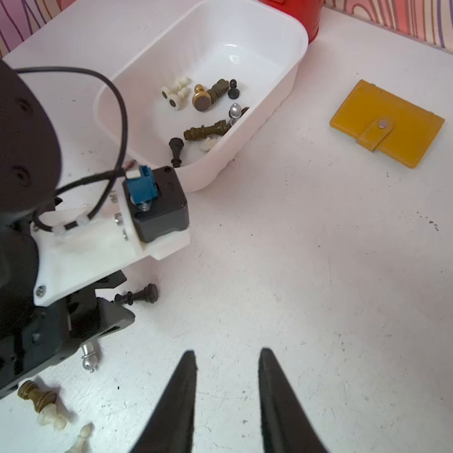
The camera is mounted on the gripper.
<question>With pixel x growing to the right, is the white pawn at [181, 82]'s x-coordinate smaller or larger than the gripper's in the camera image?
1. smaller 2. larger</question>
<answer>1</answer>
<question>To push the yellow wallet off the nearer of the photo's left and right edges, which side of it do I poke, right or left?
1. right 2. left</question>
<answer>2</answer>
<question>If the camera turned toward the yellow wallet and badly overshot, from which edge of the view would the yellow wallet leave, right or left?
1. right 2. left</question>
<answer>2</answer>
